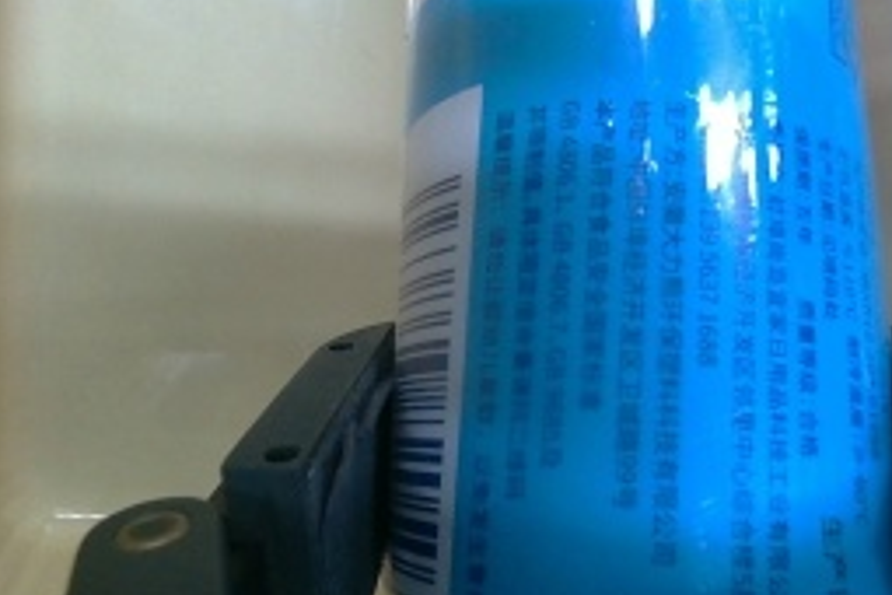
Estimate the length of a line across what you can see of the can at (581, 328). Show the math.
True size ≈ 5.2 cm
Endpoints: (397, 328), (886, 328)
Size in the image = 886 − 397 = 489 px
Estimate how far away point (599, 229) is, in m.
0.07
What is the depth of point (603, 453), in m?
0.07
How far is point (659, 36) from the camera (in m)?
0.07
